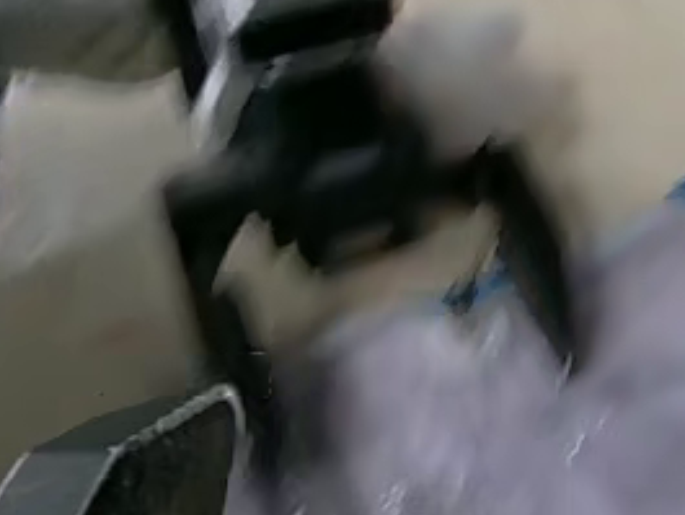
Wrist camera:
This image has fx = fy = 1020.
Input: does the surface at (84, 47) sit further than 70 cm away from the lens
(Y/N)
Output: N.
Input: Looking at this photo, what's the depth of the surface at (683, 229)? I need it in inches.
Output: Roughly 11.7 in.
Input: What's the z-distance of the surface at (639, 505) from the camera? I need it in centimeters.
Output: Roughly 22.5 cm.
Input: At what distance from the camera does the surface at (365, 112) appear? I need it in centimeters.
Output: Roughly 28.2 cm.
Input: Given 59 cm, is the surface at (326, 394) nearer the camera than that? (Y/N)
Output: Y.
